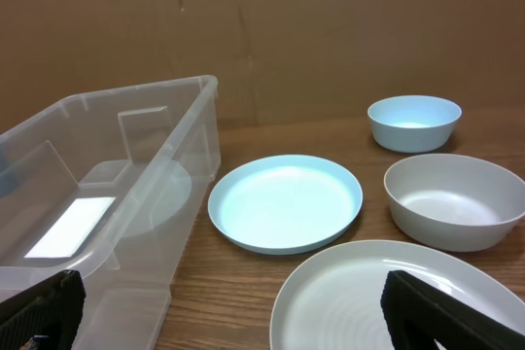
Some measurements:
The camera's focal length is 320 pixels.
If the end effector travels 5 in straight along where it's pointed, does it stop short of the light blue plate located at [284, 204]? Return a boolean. True
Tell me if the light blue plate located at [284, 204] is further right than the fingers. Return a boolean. True
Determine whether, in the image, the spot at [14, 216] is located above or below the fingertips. Above
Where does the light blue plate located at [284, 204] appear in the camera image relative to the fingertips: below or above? Above
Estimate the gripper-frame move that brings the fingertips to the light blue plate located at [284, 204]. 2.7 in to the right; 5.2 in down; 10.9 in forward
